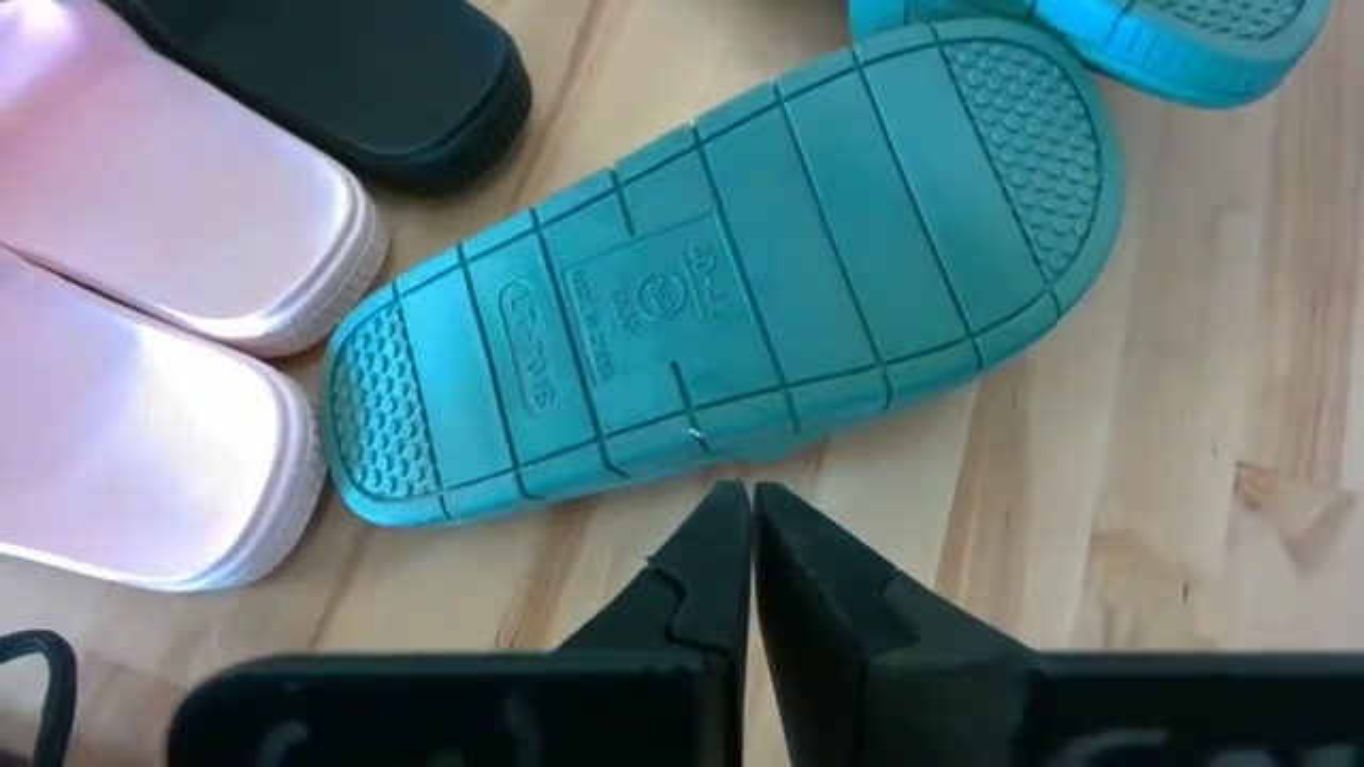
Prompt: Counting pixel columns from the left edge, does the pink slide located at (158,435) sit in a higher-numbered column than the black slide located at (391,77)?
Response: No

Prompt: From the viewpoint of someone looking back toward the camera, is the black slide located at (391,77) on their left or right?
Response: Right

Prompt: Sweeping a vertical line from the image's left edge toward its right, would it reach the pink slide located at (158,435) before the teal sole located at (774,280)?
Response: Yes

